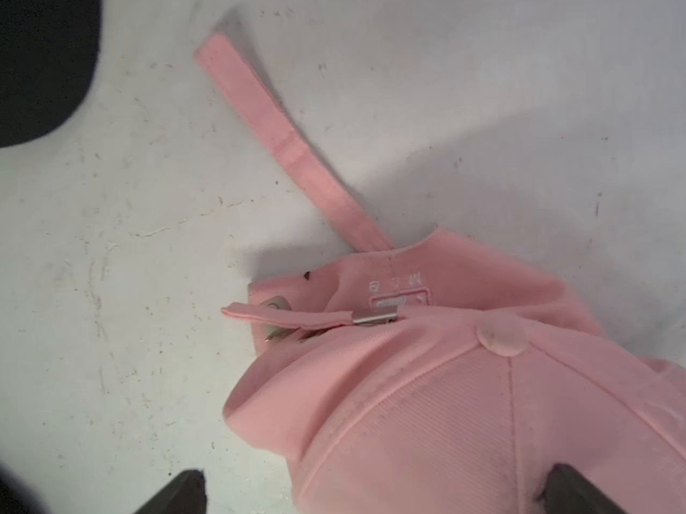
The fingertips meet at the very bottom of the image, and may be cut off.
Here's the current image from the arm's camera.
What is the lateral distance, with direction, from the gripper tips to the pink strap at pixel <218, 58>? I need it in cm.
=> left: 7.3cm
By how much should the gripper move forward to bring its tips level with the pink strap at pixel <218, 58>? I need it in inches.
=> 5.2in
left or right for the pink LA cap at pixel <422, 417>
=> right
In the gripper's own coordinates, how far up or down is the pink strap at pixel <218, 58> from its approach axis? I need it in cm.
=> up: 10.0cm
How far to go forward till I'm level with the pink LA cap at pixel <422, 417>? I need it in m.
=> 0.014m
